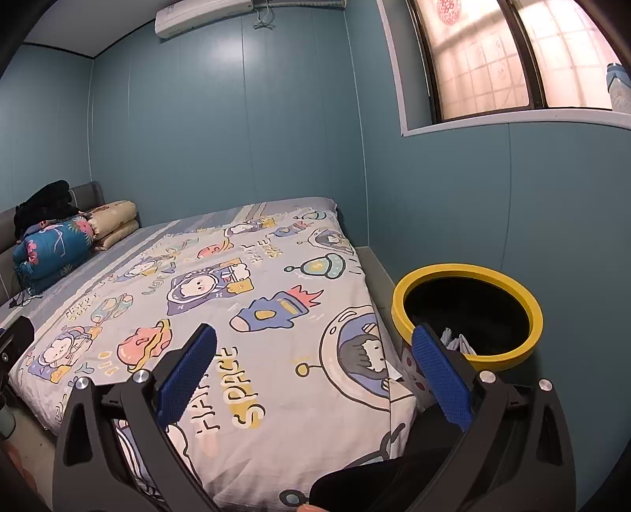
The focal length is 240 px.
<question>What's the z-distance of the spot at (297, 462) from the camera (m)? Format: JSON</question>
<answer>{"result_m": 0.198}</answer>
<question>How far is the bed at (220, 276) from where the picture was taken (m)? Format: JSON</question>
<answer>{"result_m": 0.699}</answer>
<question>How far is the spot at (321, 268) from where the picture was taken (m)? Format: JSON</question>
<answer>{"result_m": 0.665}</answer>
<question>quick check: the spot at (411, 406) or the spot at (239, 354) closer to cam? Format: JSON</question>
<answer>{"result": "spot at (411, 406)"}</answer>
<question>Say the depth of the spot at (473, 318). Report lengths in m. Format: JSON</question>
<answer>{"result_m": 0.430}</answer>
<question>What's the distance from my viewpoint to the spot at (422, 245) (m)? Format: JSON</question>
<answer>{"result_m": 0.973}</answer>
